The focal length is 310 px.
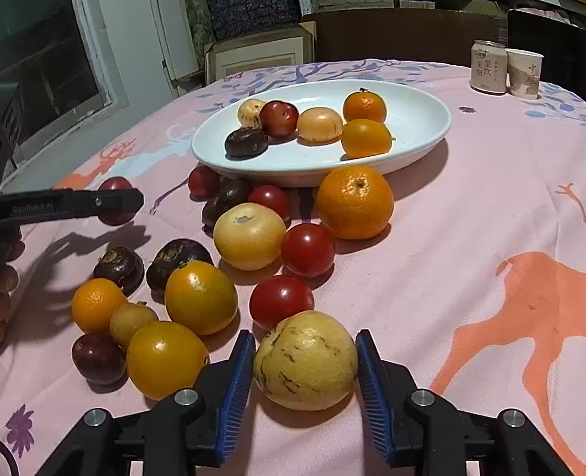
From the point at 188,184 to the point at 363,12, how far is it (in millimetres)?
1338

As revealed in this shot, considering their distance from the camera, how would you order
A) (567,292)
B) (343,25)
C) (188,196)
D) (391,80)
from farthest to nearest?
(343,25), (391,80), (188,196), (567,292)

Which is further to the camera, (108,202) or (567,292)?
(108,202)

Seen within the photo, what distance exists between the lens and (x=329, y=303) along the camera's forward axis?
16.0 centimetres

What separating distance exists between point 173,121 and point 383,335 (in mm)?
465

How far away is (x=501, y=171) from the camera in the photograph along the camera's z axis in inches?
8.88

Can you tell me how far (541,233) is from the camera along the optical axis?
158 mm

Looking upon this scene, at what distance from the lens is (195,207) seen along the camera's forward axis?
0.26 m

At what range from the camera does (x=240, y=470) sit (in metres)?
0.10

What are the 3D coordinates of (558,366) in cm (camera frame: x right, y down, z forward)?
(12.6, 5.9, 9.9)

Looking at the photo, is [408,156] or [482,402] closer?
[482,402]

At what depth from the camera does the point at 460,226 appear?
0.599 ft

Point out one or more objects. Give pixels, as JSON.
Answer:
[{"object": "white oval plate", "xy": [411, 141]}]

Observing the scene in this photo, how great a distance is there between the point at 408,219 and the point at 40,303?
0.982 feet

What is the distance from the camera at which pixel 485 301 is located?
13.5 centimetres

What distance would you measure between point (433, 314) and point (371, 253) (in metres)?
0.06

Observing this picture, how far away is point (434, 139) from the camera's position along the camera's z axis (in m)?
0.21

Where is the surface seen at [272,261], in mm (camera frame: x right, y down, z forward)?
(-12, 13, 179)
